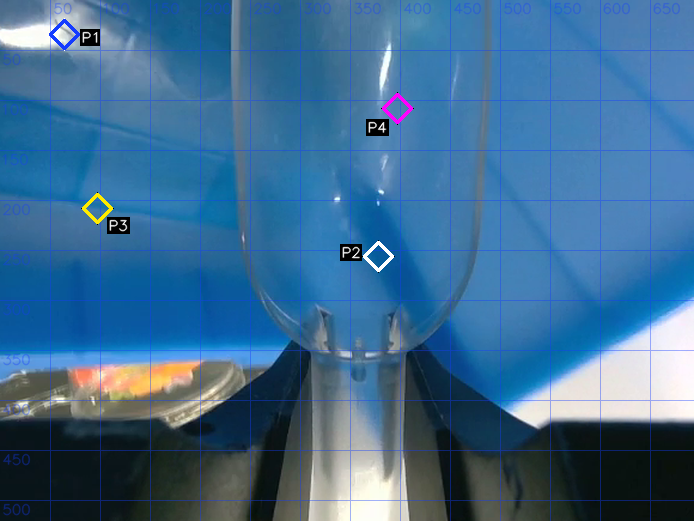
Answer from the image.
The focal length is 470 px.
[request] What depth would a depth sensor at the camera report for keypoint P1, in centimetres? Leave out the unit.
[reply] 15.0
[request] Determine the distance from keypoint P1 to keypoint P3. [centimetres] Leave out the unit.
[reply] 6.8
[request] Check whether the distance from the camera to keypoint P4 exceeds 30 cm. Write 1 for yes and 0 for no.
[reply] 0
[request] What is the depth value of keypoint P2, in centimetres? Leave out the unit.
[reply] 12.6
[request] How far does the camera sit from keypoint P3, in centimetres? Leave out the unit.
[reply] 19.5
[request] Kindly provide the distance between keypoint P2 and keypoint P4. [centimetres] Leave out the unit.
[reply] 4.1
